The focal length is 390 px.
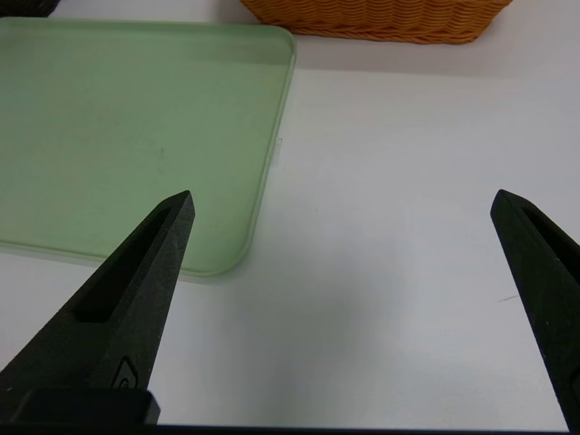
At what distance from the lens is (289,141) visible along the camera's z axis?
14.12 inches

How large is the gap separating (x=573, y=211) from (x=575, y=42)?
0.601ft

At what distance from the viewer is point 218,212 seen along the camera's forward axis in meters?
0.337

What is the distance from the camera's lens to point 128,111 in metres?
0.398

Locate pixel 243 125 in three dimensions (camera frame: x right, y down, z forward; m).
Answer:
(-0.043, -0.086, 0.371)

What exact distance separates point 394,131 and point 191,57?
0.227 m

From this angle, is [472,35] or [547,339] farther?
[472,35]

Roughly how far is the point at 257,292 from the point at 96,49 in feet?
1.113

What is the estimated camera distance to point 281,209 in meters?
0.331

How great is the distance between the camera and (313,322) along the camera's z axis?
289 millimetres

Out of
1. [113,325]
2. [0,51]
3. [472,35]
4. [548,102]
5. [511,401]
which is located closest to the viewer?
[113,325]

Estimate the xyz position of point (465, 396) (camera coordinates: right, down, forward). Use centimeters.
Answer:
(11.7, 11.9, 25.3)

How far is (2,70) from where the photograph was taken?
45.1cm

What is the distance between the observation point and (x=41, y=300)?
1.080ft

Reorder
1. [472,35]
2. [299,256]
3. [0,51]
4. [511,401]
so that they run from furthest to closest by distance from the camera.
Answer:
1. [0,51]
2. [472,35]
3. [299,256]
4. [511,401]

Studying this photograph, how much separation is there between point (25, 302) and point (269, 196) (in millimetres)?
220

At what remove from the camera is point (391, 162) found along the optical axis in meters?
0.334

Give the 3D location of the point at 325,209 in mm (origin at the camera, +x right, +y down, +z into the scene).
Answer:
(30, -6, 325)

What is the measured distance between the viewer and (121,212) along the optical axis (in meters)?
0.351

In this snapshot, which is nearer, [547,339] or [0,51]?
[547,339]

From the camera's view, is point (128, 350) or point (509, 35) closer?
point (128, 350)

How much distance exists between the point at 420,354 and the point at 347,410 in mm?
63

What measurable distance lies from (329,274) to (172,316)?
12.6 centimetres
